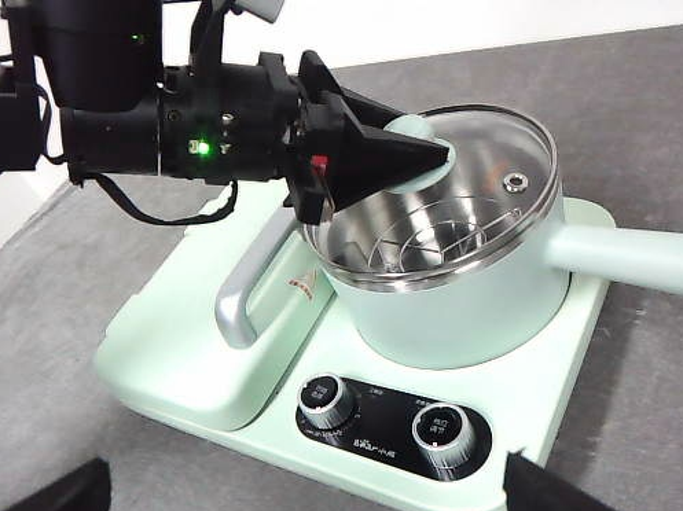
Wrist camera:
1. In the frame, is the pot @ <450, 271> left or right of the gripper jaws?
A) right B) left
A
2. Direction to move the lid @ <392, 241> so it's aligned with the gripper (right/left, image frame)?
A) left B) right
A
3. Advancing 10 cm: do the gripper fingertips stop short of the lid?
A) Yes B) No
A
